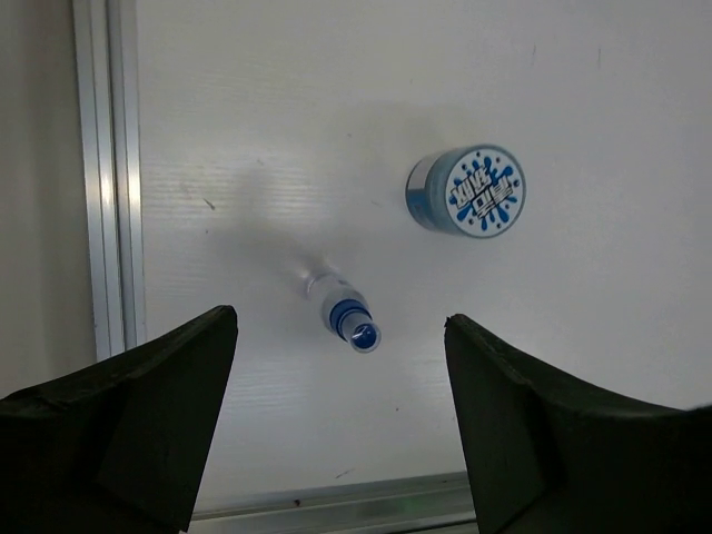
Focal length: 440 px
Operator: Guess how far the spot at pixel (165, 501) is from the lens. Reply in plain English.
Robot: The distance from the camera to the spot at pixel (165, 501) comes out to 9.8 centimeters.
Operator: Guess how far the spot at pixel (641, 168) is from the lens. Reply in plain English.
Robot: The distance from the camera to the spot at pixel (641, 168) comes out to 40.0 centimeters.
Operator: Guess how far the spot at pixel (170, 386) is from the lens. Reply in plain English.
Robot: The distance from the camera to the spot at pixel (170, 386) comes out to 10.0 centimeters.
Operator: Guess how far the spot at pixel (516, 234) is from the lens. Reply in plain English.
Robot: The distance from the camera to the spot at pixel (516, 234) comes out to 38.1 centimeters.
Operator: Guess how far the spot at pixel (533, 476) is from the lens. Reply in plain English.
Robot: The distance from the camera to the spot at pixel (533, 476) comes out to 7.5 centimeters.
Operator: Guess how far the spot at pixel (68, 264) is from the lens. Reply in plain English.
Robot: The distance from the camera to the spot at pixel (68, 264) comes out to 30.2 centimeters.
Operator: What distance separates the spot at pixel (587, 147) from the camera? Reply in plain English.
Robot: The spot at pixel (587, 147) lies at roughly 38.4 centimeters from the camera.
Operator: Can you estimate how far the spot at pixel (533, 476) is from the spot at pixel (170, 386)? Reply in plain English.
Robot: The 3D distance between the spot at pixel (170, 386) and the spot at pixel (533, 476) comes to 7.8 centimeters.
